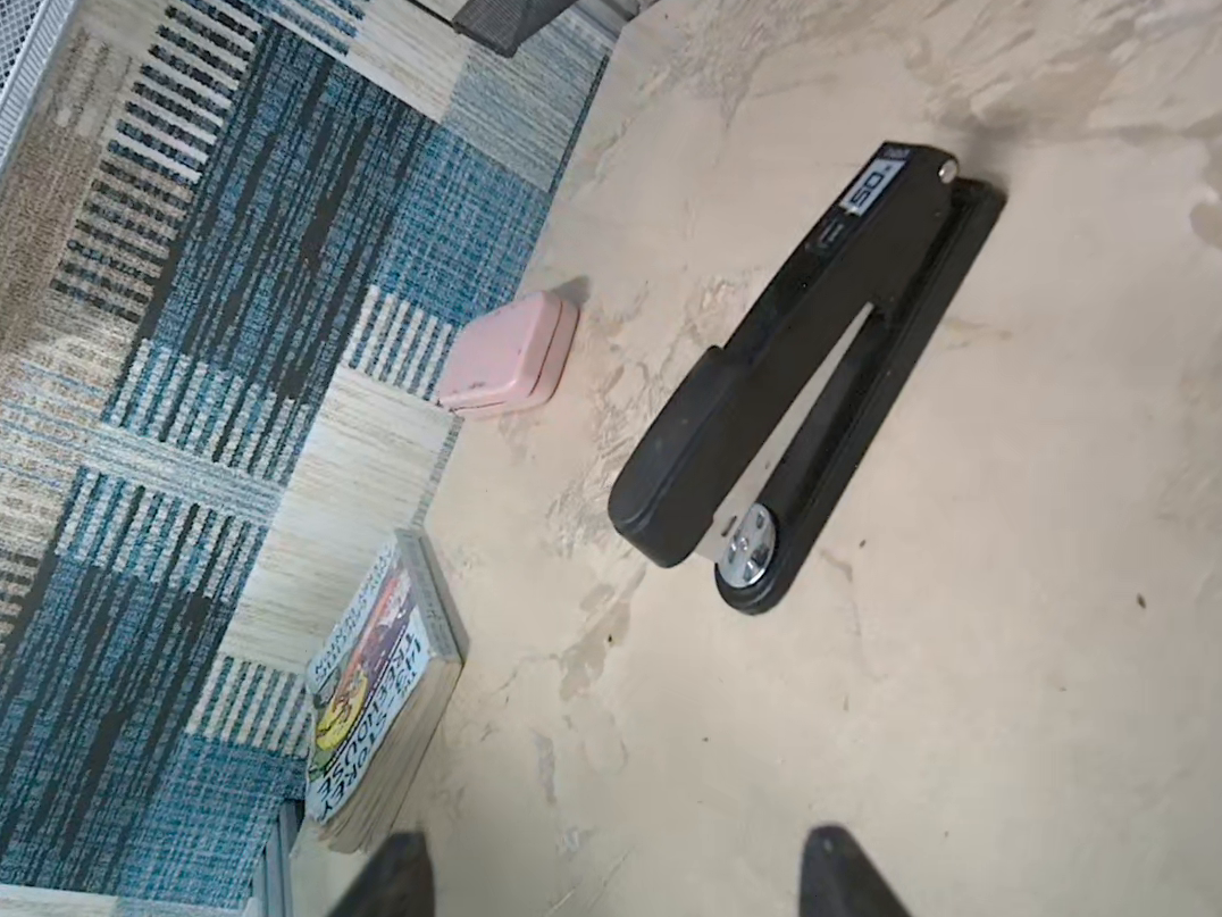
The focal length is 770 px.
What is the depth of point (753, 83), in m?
0.409
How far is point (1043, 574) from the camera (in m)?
0.188
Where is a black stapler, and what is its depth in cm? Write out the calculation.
Location: (731, 482)
Opposite edges: (740, 322), (889, 407)
Size in pixels = sqrt((889 - 740)^2 + (407 - 322)^2) = 172 px
True size: about 5.5 cm
Depth = focal length * true size / size in pixels = 770 * 5.5 / 172 = 24.6 cm
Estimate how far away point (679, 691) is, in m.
0.287
